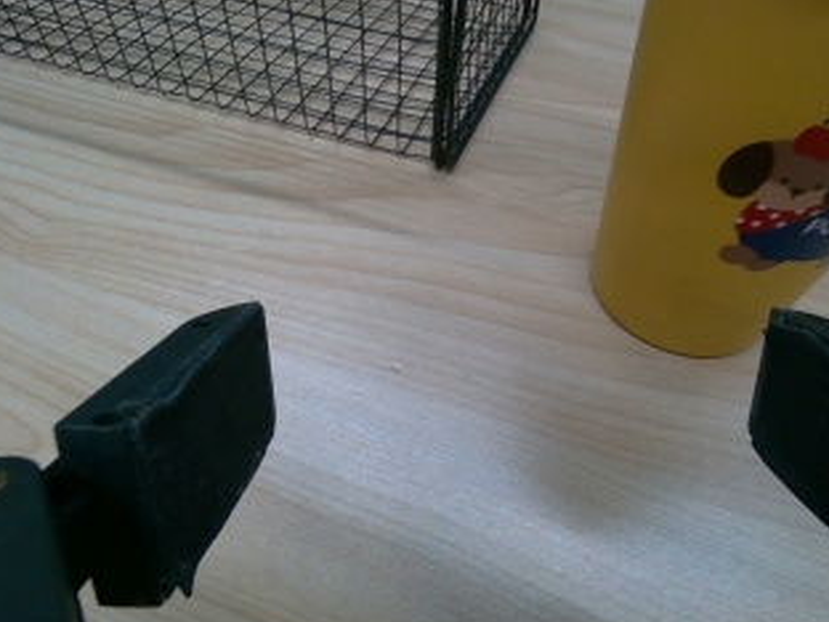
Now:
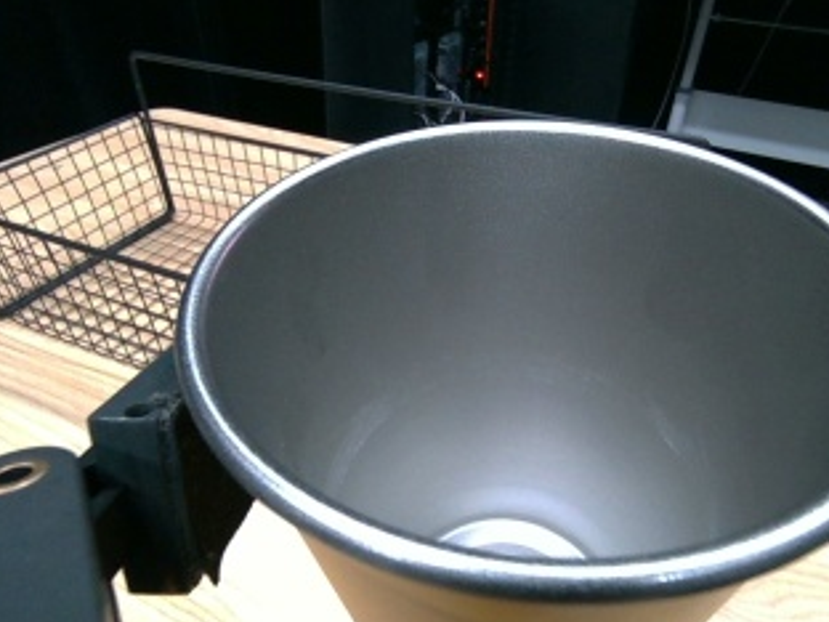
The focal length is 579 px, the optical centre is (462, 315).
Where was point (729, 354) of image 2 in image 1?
out of view
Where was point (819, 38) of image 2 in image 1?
out of view
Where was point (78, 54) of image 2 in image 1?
out of view
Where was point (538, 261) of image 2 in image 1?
out of view
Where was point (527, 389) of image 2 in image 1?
out of view
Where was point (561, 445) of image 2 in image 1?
out of view
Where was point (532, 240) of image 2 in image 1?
out of view
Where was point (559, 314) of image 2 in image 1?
out of view
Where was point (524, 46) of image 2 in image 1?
out of view
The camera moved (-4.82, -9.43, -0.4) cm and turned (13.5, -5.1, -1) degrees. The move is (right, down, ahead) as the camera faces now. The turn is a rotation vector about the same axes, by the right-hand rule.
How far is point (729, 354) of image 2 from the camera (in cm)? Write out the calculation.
Match in image 1: out of view, so can't triangulate
Estimated depth ~ 9.5 cm
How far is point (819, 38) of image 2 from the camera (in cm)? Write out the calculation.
Match in image 1: out of view, so can't triangulate
Estimated depth ~ 161.6 cm
